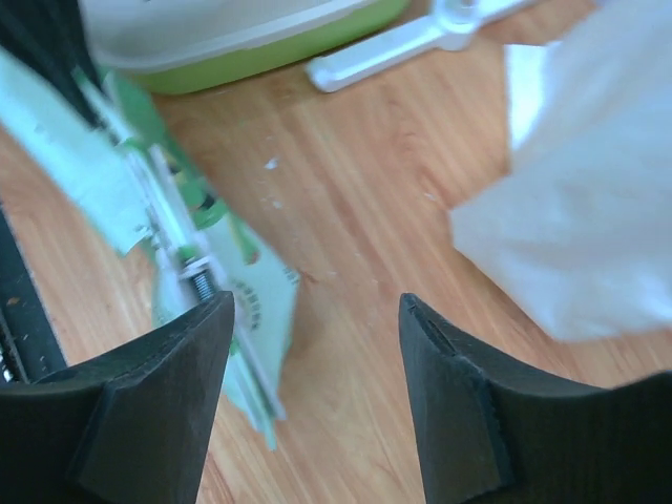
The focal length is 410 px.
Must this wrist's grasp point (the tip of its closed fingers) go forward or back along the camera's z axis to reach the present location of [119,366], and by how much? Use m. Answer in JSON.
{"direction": "back", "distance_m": 0.069}

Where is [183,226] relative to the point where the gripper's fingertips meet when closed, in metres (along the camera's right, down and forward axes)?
(-0.062, -0.030, 0.038)

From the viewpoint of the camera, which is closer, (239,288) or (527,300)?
(239,288)

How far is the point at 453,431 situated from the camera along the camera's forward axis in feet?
0.28

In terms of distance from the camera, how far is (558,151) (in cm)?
24.9

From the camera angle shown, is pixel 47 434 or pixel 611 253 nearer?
pixel 47 434

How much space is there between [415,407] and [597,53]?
0.39 m

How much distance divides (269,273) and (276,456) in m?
0.17

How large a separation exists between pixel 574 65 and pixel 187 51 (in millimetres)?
358

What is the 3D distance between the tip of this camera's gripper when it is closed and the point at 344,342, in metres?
0.22

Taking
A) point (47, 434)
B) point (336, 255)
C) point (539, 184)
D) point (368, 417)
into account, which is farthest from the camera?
point (336, 255)

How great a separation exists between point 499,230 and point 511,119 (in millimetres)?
209

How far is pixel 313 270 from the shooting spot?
0.37 m

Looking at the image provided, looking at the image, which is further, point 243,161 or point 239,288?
point 243,161

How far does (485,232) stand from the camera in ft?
1.01

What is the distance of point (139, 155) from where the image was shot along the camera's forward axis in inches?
7.43

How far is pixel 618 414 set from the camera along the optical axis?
0.04m

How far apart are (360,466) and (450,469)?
0.28 meters

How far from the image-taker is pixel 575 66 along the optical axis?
1.286 ft

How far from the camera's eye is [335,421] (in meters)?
0.34

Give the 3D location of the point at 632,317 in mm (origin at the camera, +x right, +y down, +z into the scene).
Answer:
(192, 44, 258)

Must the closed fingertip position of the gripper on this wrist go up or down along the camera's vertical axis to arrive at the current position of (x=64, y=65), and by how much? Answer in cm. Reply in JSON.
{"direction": "up", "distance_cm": 10.5}

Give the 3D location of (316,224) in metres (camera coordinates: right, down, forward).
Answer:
(-0.015, -0.024, 0.384)

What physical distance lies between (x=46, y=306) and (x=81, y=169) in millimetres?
157

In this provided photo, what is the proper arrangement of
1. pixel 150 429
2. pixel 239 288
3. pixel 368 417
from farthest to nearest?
pixel 368 417 > pixel 239 288 > pixel 150 429

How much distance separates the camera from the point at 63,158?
0.24 meters

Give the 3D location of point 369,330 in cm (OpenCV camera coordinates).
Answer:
(3.2, 7.2, 36.3)
